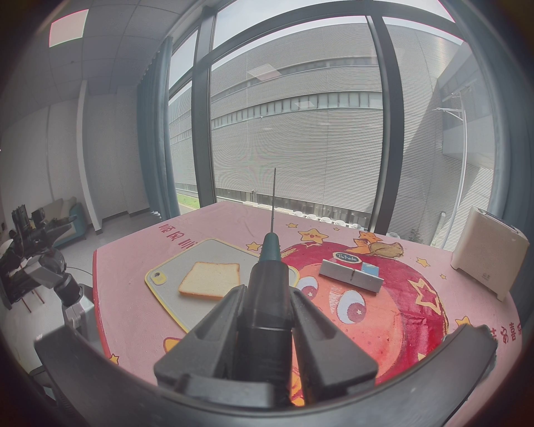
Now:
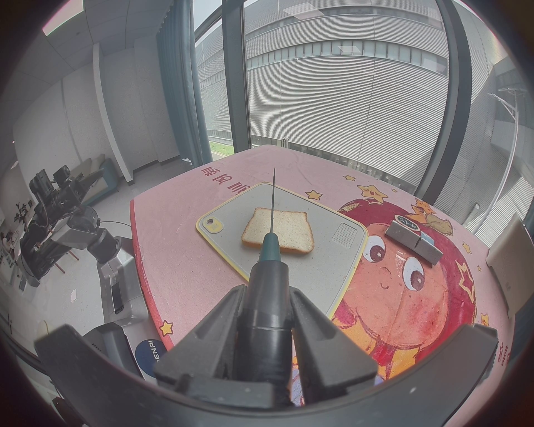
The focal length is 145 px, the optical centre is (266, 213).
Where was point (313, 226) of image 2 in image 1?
[246, 275]
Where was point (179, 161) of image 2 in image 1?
[148, 214]
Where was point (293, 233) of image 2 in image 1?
[223, 283]
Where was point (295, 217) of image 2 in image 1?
[227, 269]
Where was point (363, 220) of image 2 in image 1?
[298, 263]
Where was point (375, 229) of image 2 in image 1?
[309, 270]
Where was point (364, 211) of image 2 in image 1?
[301, 255]
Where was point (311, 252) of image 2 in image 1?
hidden
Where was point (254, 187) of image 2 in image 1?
[201, 243]
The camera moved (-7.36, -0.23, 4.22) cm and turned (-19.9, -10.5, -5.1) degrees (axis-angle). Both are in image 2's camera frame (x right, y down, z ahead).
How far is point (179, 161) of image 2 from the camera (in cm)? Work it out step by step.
Match in image 1: (148, 214)
Lens distortion: too large to triangulate
Estimated depth ≈ 239.9 cm
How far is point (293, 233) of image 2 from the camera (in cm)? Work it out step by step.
Match in image 1: (223, 283)
Lens distortion: too large to triangulate
Estimated depth ≈ 20.8 cm
